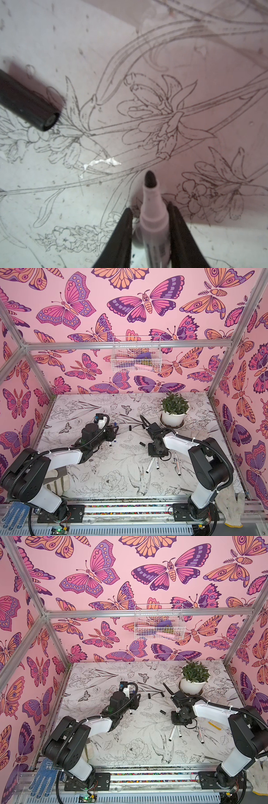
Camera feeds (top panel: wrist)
Quick one: fingertip distance to the black pen cap located at (17, 99)? Answer in a sentence. -> The distance from the fingertips to the black pen cap located at (17, 99) is 3.6 inches.
